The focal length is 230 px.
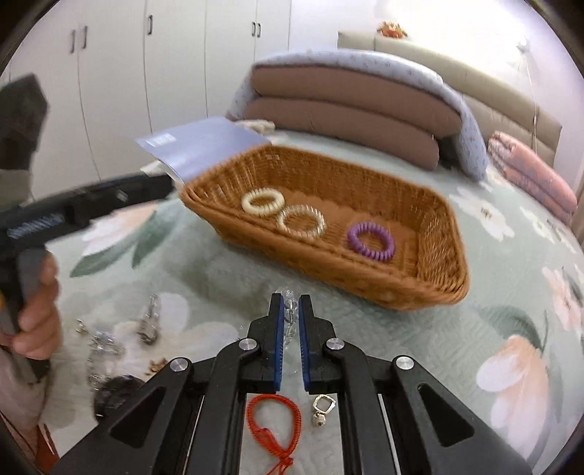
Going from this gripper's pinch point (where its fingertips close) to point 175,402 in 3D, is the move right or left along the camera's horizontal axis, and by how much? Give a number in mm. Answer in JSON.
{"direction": "left", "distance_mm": 34}

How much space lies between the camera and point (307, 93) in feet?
1.75

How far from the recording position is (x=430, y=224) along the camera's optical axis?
246mm

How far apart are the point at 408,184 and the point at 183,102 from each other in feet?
4.19

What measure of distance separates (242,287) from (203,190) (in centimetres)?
11.6

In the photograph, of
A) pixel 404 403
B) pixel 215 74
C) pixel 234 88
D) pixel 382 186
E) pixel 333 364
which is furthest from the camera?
pixel 234 88

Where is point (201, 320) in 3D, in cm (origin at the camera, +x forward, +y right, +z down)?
(17.8, -7.9, 6.8)

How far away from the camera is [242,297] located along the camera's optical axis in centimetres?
19.9

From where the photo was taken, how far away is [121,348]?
0.468 feet

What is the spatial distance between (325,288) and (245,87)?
27.69 inches

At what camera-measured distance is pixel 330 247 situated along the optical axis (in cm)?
16.1

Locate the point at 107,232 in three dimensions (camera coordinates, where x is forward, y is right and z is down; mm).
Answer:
(254, -276, -16)

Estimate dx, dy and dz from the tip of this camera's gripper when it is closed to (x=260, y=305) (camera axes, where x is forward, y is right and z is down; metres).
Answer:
(0.065, -0.028, 0.019)

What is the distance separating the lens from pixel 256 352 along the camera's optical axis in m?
0.07

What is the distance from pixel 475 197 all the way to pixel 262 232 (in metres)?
0.56

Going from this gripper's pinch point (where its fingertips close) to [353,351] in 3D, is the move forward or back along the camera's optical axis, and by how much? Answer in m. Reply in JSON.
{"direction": "back", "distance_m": 0.056}

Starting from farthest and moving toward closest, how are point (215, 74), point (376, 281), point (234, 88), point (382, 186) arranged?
point (234, 88) → point (215, 74) → point (382, 186) → point (376, 281)

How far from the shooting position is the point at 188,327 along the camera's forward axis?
0.17m

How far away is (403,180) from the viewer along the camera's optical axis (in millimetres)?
265

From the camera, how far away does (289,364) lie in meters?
0.16

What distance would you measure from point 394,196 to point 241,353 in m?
0.28

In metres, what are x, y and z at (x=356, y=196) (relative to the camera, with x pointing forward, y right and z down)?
(0.294, 0.089, -0.065)

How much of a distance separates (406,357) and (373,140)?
588 mm

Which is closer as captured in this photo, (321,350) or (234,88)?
(321,350)

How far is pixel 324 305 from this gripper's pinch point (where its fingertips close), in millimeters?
76

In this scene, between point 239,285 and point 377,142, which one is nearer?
point 239,285

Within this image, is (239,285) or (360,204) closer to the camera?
(239,285)
